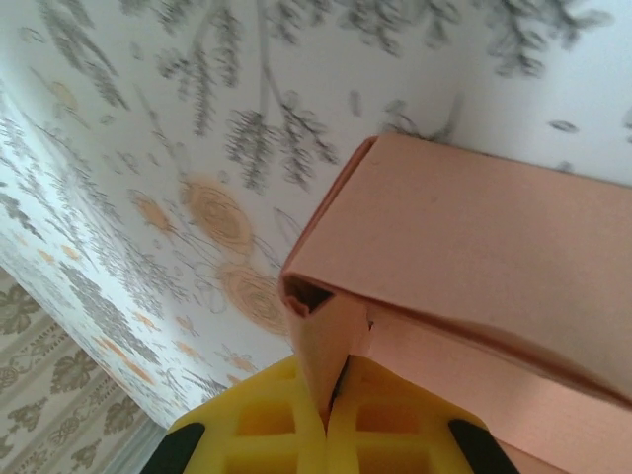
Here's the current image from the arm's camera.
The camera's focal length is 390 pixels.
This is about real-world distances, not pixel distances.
what is distance between the spot at 132,423 and the spot at 115,52
A rough figure will do.
74 centimeters.
distance camera the spot at 310,65
A rough figure will do.
7 centimeters.
Where along the depth axis is the spot at 264,190, counting from the camera? A rough figure will do.
11 centimeters.
does the spot at 115,52 exceed 7 centimeters in distance from the camera
Yes.
how far the spot at 310,65 from the spot at 226,51
A rough figure will do.
2 centimeters.
